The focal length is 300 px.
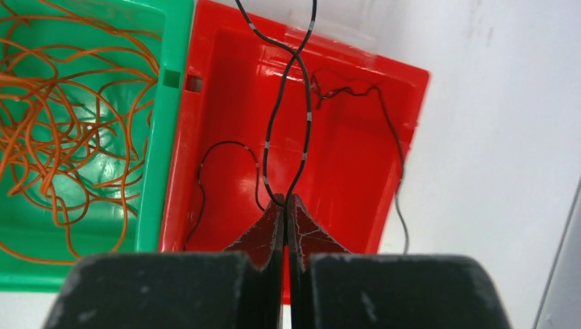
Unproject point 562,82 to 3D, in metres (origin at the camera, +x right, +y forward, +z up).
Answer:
(0.252, 0.271, 0.076)

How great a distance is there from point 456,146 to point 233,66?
0.202 metres

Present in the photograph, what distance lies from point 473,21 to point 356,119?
0.144 metres

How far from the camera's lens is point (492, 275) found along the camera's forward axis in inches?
12.23

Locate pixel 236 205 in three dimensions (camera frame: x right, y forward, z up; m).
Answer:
(-0.040, 0.225, -0.030)

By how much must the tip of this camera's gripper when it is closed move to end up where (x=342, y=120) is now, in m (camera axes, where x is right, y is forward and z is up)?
(0.039, 0.054, 0.048)

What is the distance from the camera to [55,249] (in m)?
0.184

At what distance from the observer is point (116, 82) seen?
0.185 meters

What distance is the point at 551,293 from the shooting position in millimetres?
344

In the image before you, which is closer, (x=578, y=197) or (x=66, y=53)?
(x=66, y=53)

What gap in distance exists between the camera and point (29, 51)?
0.157 metres

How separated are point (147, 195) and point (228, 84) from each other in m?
0.100

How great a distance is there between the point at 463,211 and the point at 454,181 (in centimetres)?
3.4

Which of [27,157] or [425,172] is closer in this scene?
[27,157]

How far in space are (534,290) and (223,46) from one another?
16.33 inches

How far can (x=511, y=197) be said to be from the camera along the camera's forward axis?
29.0cm

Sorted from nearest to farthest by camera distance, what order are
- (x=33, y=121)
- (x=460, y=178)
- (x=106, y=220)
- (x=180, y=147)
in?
(x=180, y=147) → (x=33, y=121) → (x=106, y=220) → (x=460, y=178)

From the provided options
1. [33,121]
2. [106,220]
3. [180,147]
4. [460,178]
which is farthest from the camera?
[460,178]

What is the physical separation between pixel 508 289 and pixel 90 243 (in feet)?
1.322

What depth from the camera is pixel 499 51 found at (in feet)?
0.814

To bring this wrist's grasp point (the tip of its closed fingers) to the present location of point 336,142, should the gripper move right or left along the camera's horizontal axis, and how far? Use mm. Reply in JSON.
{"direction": "right", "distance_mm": 35}

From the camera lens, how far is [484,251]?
300 mm

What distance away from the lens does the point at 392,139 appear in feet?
0.531

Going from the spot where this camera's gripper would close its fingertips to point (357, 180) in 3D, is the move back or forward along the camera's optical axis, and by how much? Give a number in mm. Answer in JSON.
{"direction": "forward", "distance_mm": 34}

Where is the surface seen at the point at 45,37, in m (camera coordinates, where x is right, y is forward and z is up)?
(-0.143, 0.173, 0.075)

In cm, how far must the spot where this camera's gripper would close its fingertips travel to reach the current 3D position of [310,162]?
8.2

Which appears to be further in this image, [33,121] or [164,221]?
[33,121]
